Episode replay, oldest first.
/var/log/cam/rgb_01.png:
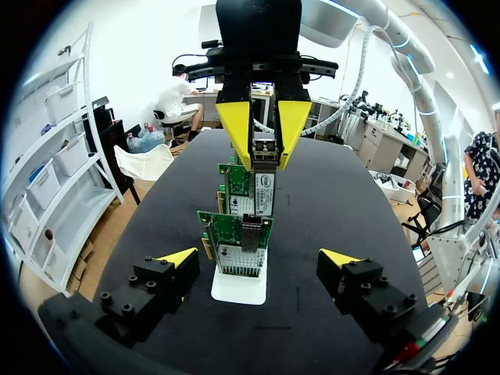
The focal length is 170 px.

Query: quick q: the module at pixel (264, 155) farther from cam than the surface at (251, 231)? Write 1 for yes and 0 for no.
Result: 0
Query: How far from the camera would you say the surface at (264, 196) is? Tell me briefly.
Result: Roughly 0.106 m from the viewpoint.
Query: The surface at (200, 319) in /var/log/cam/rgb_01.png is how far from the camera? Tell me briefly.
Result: Around 0.170 m.
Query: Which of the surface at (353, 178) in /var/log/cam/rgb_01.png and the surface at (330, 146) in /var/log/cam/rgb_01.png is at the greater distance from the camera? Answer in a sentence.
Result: It would be the surface at (330, 146) in /var/log/cam/rgb_01.png.
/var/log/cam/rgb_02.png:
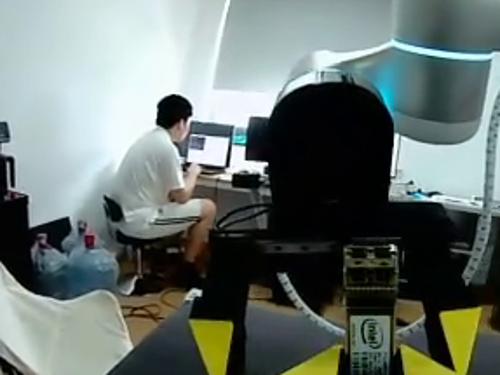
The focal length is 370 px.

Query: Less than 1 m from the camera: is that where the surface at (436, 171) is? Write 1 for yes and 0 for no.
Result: 0
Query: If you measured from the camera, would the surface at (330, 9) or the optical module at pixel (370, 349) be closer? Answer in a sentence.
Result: The optical module at pixel (370, 349) sits closer.
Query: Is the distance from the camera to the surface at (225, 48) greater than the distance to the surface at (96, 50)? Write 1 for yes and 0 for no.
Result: 1
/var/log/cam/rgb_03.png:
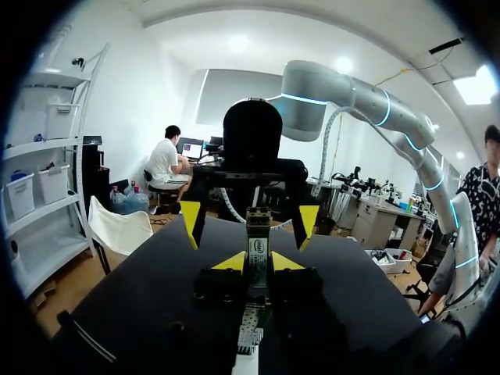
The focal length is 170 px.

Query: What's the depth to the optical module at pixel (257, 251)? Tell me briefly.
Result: Roughly 0.105 m from the viewpoint.
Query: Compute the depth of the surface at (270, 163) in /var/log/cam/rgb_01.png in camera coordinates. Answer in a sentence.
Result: The depth is 0.091 m.
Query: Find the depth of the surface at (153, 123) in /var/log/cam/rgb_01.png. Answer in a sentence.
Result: I'd say 2.135 m.
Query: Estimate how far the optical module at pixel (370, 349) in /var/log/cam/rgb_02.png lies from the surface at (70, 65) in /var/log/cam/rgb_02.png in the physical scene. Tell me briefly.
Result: About 2.526 m.
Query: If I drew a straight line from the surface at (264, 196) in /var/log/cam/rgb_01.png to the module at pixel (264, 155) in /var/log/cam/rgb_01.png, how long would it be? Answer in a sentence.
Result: They're about 0.029 m apart.
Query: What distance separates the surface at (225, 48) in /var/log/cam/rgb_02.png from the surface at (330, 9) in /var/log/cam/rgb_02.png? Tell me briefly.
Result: roughly 0.959 m
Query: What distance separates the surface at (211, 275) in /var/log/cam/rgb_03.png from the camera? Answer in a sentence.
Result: It's roughly 0.081 m from the lens.
